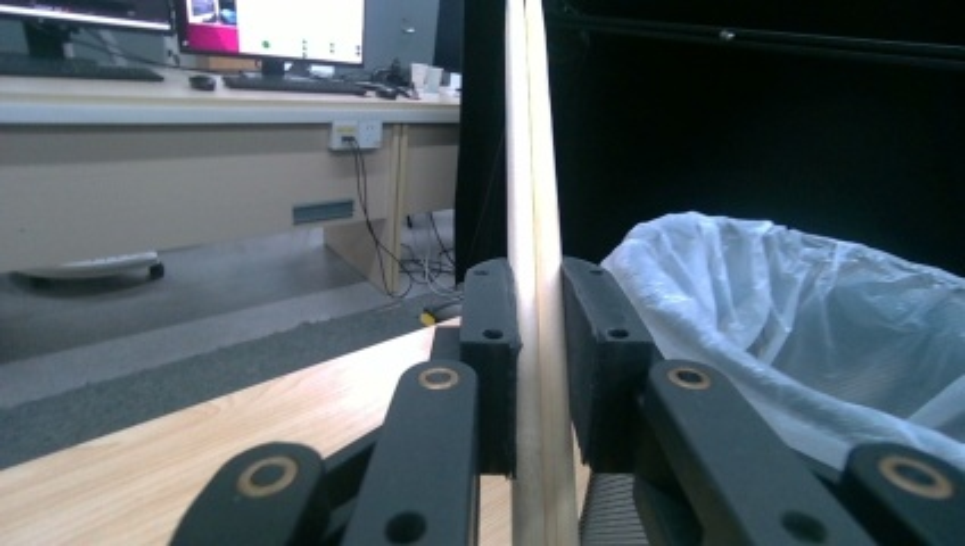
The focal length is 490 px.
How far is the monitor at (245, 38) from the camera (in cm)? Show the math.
Physical size: about 58.8 cm
Opposite edges: (178, 38), (363, 38)
Apparent size = 363 - 178 = 185 px
Depth = focal length * physical size / apparent size = 490 * 58.8 / 185 = 155.7 cm
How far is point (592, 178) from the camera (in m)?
1.55
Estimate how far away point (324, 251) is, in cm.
221.9
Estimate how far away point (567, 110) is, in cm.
157.5
